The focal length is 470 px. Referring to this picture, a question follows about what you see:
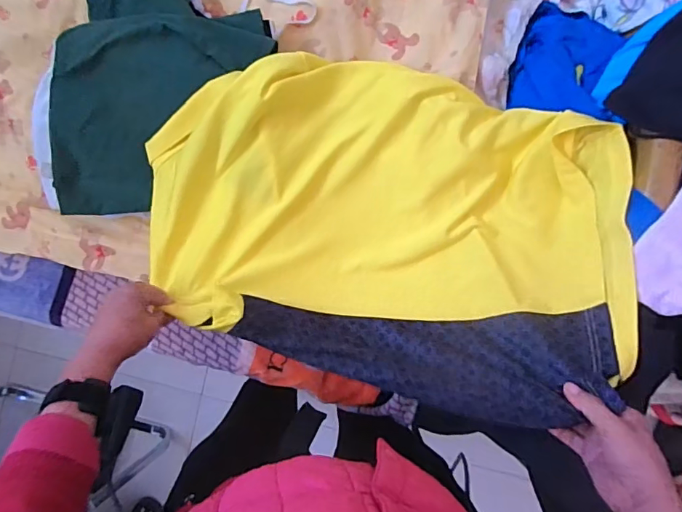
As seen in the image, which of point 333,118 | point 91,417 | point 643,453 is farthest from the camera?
point 333,118

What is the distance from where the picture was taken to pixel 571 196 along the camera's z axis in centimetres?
69.8

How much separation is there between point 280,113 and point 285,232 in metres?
0.176

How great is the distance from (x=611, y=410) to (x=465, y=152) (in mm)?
356

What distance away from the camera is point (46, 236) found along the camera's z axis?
768 mm

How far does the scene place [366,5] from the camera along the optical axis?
0.727m

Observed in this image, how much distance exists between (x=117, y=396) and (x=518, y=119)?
2.068ft

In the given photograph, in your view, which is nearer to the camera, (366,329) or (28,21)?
(366,329)

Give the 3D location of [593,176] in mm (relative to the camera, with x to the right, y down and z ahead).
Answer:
(337, -111, 678)

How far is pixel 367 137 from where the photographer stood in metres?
0.694

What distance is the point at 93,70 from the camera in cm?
65.2

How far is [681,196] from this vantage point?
62.5cm

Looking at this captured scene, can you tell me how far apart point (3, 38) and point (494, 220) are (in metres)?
0.851

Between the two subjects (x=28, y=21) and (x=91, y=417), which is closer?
(x=91, y=417)

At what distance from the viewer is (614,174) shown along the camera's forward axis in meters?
0.661

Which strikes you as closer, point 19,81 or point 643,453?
point 643,453

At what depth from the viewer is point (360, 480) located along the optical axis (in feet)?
1.310

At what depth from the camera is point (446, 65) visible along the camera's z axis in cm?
70.1

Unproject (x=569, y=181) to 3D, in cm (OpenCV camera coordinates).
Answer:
(31.4, -10.7, 69.6)

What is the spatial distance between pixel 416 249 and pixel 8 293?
727 mm

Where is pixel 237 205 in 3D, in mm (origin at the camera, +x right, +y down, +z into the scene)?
(-153, -75, 660)

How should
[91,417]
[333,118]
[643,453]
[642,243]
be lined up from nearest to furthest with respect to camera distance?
[91,417] < [643,453] < [642,243] < [333,118]

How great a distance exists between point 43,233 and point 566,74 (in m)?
0.877
